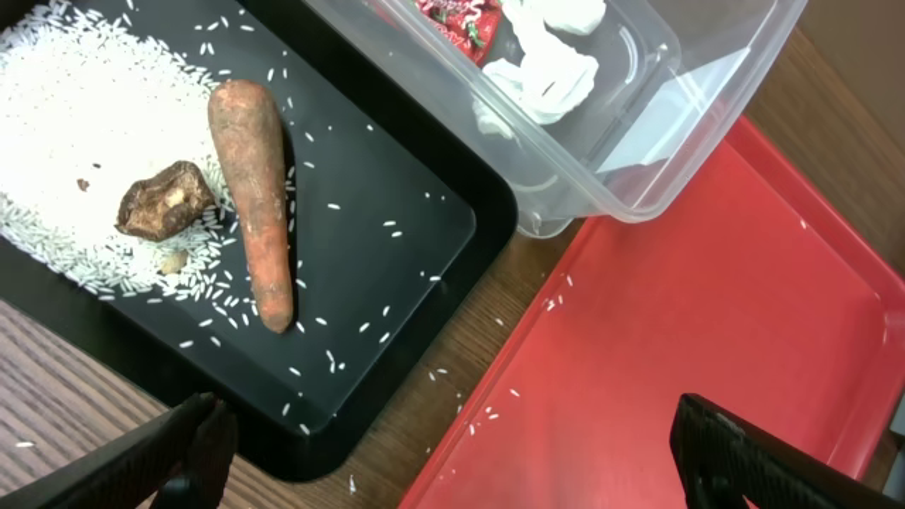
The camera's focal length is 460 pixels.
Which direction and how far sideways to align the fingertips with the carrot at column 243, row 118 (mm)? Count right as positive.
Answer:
-100
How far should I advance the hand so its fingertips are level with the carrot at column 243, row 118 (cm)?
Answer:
15.4
